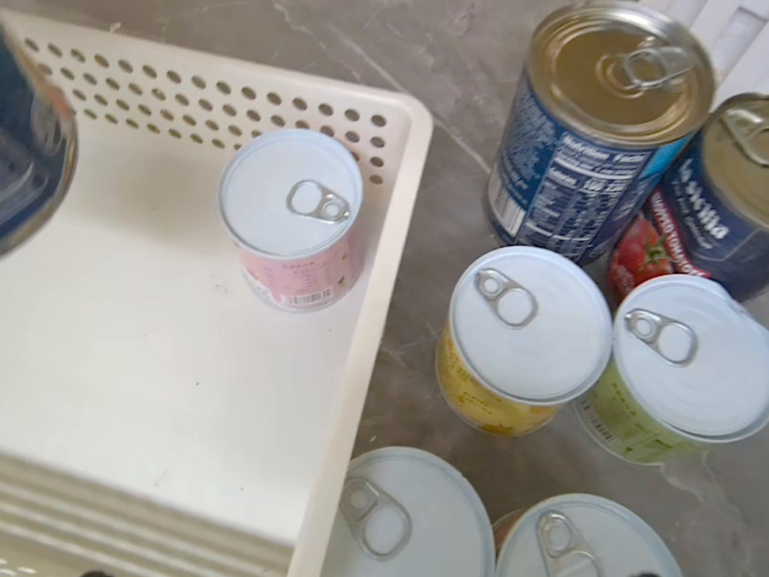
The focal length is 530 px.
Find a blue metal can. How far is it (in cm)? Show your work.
Location: (617, 81)
Endpoints: (512, 105), (676, 155)
Apparent span = sqrt((676 - 512)**2 + (155 - 105)**2) = 171 px
Physical span ~ 7.6 cm
Depth = focal length * physical span / apparent span = 530 * 7.6 / 171 = 23.6 cm
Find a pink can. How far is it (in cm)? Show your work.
Location: (290, 184)
Endpoints: (223, 220), (357, 220)
Apparent span = 357 - 223 = 134 px
Physical span ~ 6.9 cm
Depth = focal length * physical span / apparent span = 530 * 6.9 / 134 = 27.3 cm
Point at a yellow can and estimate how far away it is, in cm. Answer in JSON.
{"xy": [522, 351], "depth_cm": 24.5}
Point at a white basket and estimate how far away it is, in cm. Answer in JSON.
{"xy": [42, 418], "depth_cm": 29.2}
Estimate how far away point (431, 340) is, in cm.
31.1
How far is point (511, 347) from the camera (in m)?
0.246
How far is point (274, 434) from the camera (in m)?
0.289
